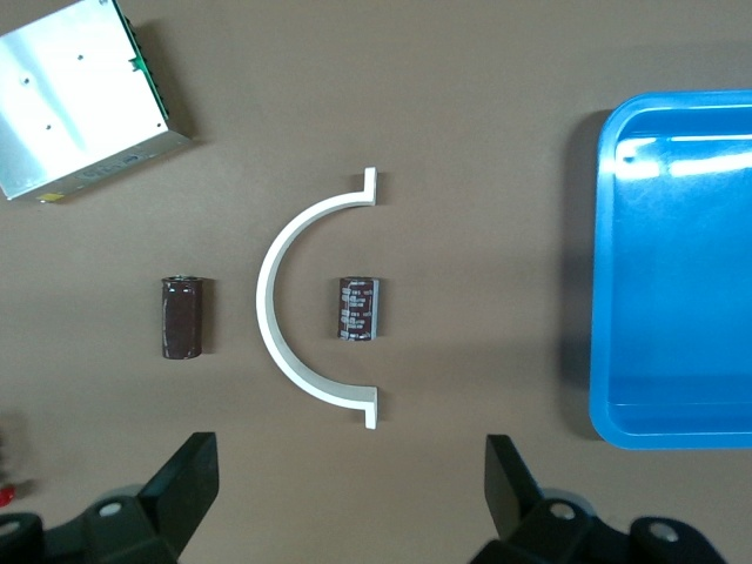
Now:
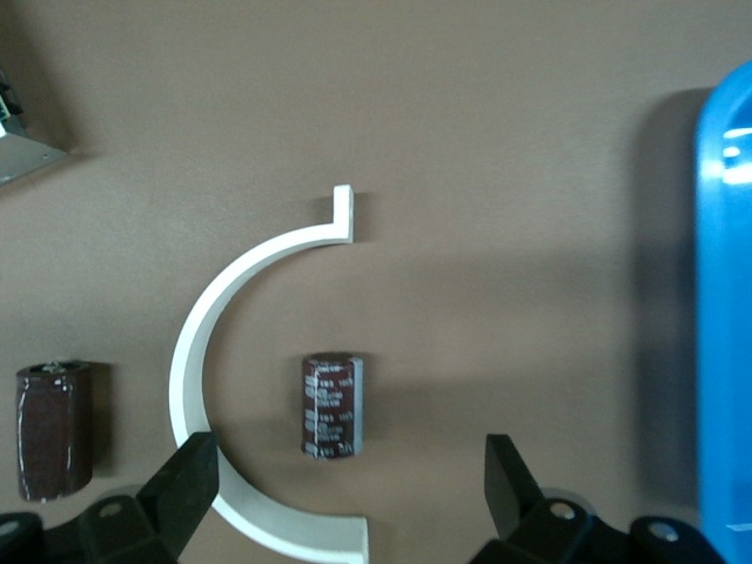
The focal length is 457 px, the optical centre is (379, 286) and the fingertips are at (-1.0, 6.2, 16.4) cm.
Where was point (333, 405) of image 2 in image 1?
[359, 306]
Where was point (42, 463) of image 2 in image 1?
[177, 336]
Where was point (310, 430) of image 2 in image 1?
[344, 322]
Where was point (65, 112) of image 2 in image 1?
[190, 113]
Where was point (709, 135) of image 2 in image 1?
[606, 145]
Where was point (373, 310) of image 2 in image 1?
[386, 250]
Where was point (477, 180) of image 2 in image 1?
[459, 166]
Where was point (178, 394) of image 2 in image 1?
[262, 297]
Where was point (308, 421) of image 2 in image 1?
[343, 316]
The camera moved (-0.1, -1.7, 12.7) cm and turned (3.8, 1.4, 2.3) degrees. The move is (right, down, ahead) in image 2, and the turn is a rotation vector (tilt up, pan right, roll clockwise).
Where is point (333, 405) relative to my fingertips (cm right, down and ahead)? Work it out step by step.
Match in image 1: (359, 306)
Lens distortion: small
Corrected for the turn = (359, 306) rotated by (-3.8, -1.4, -2.3) degrees = (349, 338)
Disparity in y = 338 - 405 = -67 px
Pixels from centre = 338 - 286 = 52 px
Depth = (focal length × move down - pixels from centre × move ahead) / disparity = (457 × (-1.7) - 52 × 12.7) / (-67) = (-776.9 - 660.4) / (-67) = -1437.3 / (-67) = 21.5 cm
Right of the camera = (x - centre x) × depth / focal length = (333 - 379) × 21.5 / 457 = -2.2 cm
Down from the camera = (y - centre y) × depth / focal length = (405 - 286) × 21.5 / 457 = 5.6 cm
Offset = (right, down, depth) - fingertips = (-2.2, 5.6, 21.5) - (-1.0, 6.2, 16.4) = (-1.2, -0.6, 5.1) cm
Between the fingers? no
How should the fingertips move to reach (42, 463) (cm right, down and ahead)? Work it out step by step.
Match in image 1: (177, 336)
Lens distortion: small
Corrected for the turn = (177, 336) rotated by (-3.8, -1.4, -2.3) degrees = (164, 376)
Disparity in x = 164 - 42 = 122 px
Pixels from centre = 164 - 379 = -215 px
Depth = (focal length × move right - pixels from centre × move ahead) / disparity = (457 × (-0.1) - (-215) × 12.7) / 122 = (-45.7 - (-2730.5)) / 122 = 2684.8 / 122 = 22.0 cm
Right of the camera ≈ -16.4 cm
Down from the camera ≈ 8.6 cm
Offset = (right, down, depth) - fingertips = (-16.4, 8.6, 22.0) - (-1.0, 6.2, 16.4) = (-15.4, 2.4, 5.6) cm
Between the fingers? no
